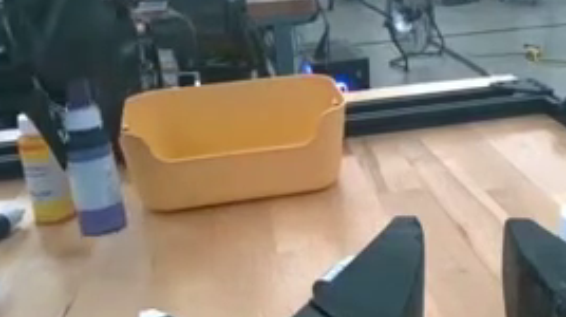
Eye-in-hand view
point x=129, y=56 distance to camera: 51 cm
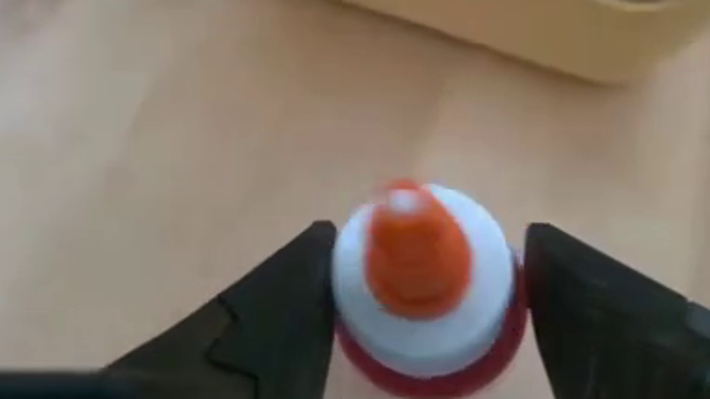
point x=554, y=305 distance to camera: 9 cm
